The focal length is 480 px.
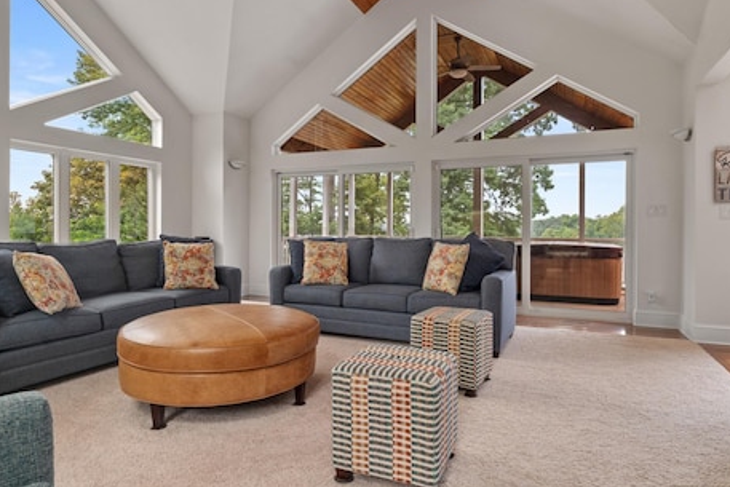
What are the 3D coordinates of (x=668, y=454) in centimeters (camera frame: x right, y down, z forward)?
(146, 101, 236)

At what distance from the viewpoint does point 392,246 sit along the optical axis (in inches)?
194

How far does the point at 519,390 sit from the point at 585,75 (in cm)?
386

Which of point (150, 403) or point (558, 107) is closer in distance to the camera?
point (150, 403)

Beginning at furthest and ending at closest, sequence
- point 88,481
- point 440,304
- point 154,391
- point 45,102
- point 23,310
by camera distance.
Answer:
point 45,102
point 440,304
point 23,310
point 154,391
point 88,481

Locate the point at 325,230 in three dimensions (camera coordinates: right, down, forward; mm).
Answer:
(-585, -198, 7127)

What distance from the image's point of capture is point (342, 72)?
666 cm

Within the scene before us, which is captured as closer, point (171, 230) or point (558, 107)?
point (558, 107)

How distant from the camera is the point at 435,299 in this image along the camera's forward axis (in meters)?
4.16

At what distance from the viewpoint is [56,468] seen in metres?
2.20

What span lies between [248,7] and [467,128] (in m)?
2.97

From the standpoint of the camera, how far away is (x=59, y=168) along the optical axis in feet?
18.2

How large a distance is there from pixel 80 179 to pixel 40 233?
2.61 ft

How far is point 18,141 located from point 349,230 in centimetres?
401

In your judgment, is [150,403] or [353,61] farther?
[353,61]

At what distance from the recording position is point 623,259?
5.46 m

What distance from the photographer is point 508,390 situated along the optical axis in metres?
3.21

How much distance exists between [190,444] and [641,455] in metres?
2.18

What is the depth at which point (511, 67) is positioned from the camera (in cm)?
577

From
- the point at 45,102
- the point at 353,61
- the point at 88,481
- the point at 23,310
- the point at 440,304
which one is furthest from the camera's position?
the point at 353,61

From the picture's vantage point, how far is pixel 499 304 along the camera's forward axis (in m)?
3.89

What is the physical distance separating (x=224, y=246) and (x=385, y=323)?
3524 millimetres

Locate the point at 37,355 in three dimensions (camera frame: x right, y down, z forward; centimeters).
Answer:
(-212, 72, 317)
